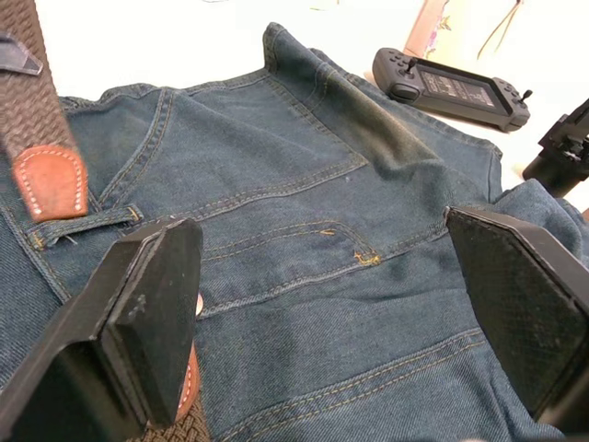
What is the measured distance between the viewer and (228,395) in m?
0.155

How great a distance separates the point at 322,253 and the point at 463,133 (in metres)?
0.290

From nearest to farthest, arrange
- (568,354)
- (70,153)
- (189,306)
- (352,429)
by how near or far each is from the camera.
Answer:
(568,354), (189,306), (352,429), (70,153)

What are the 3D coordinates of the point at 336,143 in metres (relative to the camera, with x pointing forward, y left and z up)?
(0.328, -0.037, 0.067)

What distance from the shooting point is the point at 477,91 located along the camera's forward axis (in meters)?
0.488

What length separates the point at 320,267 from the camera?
225mm

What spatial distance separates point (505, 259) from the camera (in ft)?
0.242

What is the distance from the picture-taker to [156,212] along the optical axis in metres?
0.221

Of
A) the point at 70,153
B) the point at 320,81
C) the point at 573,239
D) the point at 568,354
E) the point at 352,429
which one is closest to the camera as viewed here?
the point at 568,354

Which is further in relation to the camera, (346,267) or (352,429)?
(346,267)

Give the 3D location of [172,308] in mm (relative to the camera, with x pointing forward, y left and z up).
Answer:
(73, 25, -18)

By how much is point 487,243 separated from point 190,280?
0.070 m

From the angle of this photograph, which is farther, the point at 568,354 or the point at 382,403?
the point at 382,403

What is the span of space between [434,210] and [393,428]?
0.563ft

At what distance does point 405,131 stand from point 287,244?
0.174 m

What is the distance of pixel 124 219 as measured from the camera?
20.6 centimetres

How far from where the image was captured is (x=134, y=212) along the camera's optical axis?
0.215m

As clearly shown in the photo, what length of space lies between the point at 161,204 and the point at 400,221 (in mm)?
171

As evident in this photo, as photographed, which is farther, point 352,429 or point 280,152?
point 280,152

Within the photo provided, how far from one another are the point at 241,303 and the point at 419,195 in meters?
0.180

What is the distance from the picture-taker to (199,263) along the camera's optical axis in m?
0.098

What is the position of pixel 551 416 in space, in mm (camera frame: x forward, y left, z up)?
(64, -46, -36)

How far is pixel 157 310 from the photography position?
66 millimetres
